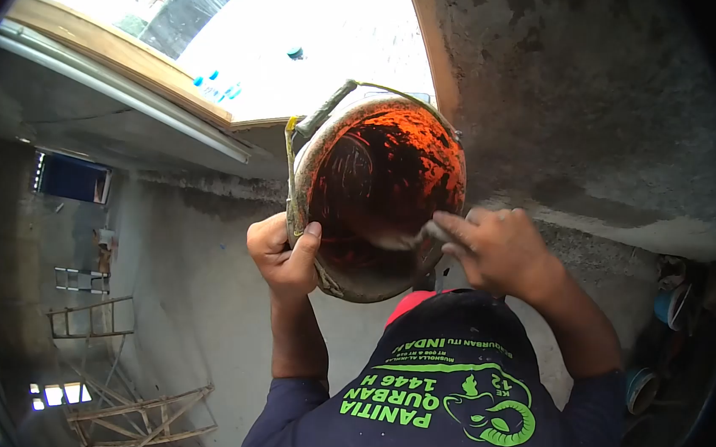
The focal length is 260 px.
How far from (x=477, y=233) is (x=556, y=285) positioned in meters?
0.118

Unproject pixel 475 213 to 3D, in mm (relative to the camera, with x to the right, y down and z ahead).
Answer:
(143, -13, 295)

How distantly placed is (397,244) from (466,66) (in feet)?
0.962

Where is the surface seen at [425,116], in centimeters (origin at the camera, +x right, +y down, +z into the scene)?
(8.9, -14.0, 31.4)

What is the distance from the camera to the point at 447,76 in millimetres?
362

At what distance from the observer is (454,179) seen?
1.304 ft

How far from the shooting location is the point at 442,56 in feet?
1.047

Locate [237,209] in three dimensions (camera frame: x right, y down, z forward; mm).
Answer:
(-990, -119, 2002)

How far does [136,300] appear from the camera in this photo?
2236mm

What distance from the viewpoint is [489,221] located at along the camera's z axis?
10.12 inches

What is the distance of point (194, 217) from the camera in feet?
6.943

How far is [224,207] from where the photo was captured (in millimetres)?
2068

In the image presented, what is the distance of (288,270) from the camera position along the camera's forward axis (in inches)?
10.17

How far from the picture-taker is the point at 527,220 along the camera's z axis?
252 mm

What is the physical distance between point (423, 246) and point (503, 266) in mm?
204

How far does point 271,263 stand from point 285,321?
11.4cm
